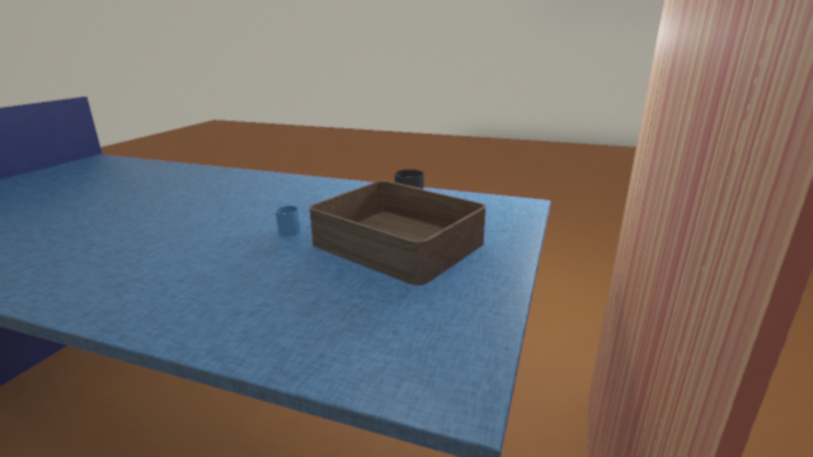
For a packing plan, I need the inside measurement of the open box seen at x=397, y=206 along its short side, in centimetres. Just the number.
25.0
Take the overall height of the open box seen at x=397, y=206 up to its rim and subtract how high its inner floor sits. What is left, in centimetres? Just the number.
8.6
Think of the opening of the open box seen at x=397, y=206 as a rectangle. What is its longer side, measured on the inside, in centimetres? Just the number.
30.8
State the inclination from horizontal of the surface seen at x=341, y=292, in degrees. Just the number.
0
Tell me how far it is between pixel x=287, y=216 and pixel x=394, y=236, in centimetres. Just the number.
33.2
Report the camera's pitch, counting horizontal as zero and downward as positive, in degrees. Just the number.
23
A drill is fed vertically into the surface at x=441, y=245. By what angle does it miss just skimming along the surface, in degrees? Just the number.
0
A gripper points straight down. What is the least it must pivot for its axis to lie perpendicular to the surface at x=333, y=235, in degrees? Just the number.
90
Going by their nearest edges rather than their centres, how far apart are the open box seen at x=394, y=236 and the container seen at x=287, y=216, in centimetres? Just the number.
6.6
